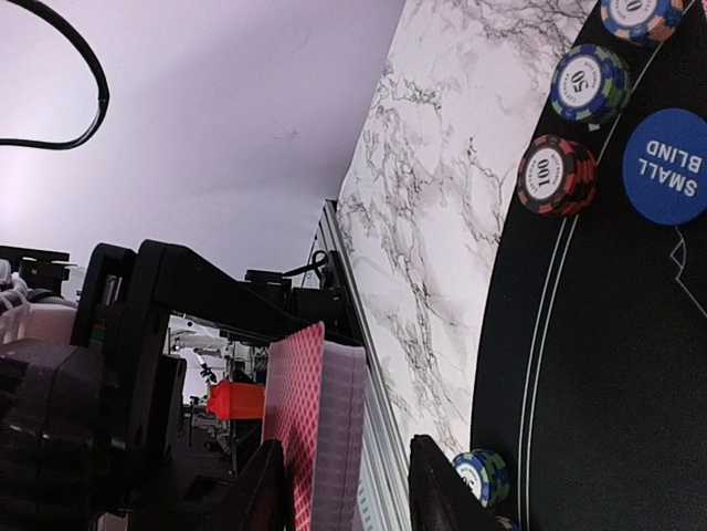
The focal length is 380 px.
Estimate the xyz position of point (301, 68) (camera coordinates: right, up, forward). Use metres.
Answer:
(-0.060, 0.268, 0.478)

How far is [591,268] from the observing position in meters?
0.151

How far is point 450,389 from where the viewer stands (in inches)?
9.88

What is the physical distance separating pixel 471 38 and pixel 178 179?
0.475 m

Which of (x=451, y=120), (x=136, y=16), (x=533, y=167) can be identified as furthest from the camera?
(x=136, y=16)

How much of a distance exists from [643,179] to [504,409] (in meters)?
0.142

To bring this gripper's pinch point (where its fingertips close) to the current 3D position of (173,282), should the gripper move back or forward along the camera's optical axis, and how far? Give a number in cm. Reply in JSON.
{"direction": "forward", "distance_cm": 1.9}

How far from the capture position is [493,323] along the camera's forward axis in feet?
0.708

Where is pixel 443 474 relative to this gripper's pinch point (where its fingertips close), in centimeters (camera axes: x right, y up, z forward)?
(2.0, 0.6, -2.2)

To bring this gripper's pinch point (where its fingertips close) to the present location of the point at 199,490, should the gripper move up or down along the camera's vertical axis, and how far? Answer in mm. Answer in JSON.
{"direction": "down", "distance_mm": 40}

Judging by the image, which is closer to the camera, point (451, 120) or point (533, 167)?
point (533, 167)

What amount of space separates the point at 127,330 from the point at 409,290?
0.839 ft

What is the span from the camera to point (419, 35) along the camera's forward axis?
35.0 cm

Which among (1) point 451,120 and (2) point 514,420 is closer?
(2) point 514,420

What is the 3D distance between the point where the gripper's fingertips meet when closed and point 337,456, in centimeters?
2.5

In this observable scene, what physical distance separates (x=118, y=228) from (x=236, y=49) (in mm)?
372

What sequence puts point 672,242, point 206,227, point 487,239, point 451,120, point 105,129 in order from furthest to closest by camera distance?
1. point 206,227
2. point 105,129
3. point 451,120
4. point 487,239
5. point 672,242

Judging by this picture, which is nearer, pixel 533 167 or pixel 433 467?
pixel 433 467

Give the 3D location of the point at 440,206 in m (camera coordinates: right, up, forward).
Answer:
(0.076, 0.044, 0.294)

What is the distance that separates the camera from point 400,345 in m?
0.330

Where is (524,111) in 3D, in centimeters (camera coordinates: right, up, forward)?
(11.1, 9.3, 20.5)

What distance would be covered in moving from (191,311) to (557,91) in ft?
0.619

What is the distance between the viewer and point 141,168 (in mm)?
531

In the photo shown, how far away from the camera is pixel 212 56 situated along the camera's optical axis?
17.45 inches

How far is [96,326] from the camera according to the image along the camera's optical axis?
0.105m

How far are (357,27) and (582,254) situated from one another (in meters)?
0.436

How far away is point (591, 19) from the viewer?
0.145 m
